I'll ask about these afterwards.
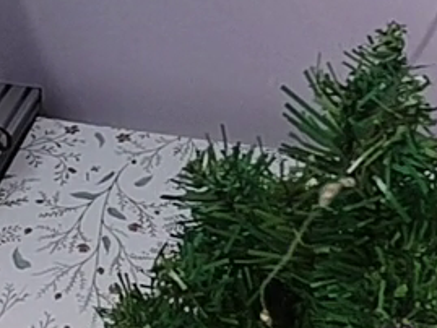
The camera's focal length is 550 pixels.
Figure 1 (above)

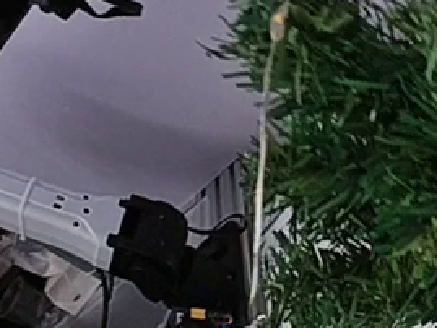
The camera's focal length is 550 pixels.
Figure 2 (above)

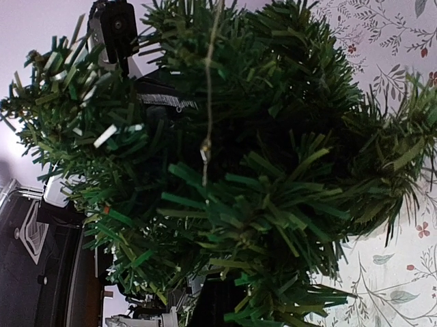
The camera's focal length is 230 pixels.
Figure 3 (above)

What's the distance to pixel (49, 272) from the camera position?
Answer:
3181 millimetres
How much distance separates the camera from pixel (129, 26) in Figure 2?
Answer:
667 millimetres
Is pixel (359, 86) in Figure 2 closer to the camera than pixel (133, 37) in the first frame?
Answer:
Yep
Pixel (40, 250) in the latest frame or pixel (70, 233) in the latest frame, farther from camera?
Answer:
Pixel (70, 233) in the latest frame
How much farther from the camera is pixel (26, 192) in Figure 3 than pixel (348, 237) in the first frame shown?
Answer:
457 millimetres
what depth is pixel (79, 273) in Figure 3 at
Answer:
3451 millimetres
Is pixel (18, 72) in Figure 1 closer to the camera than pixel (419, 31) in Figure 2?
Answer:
Nope
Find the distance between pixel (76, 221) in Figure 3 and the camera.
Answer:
455 millimetres
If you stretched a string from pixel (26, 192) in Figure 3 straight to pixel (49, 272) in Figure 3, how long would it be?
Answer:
4028 millimetres
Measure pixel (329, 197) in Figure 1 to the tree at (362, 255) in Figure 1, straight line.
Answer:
24 millimetres
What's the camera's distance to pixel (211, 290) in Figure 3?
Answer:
76 millimetres
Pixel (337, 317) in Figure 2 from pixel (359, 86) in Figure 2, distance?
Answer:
81 millimetres
